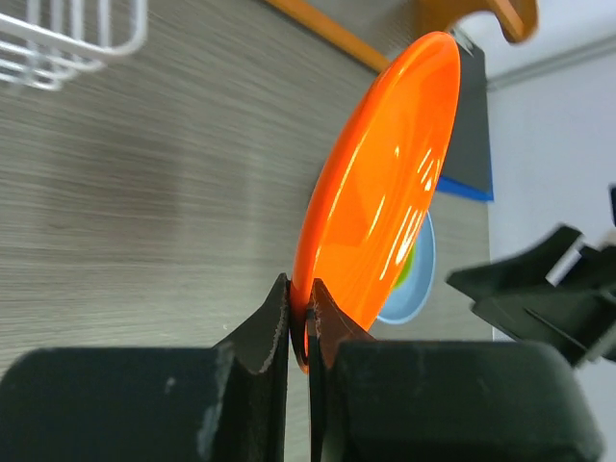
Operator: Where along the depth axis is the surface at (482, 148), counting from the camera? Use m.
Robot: The camera is 0.749 m from the surface at (482, 148).
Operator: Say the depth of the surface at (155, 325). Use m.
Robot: 0.280 m or so.
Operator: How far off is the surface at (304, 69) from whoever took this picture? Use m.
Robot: About 0.416 m.
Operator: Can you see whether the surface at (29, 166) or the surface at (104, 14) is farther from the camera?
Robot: Probably the surface at (104, 14).
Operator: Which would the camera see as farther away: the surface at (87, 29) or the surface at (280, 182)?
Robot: The surface at (280, 182) is farther.
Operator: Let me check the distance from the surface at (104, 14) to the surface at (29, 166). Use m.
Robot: Around 0.125 m.
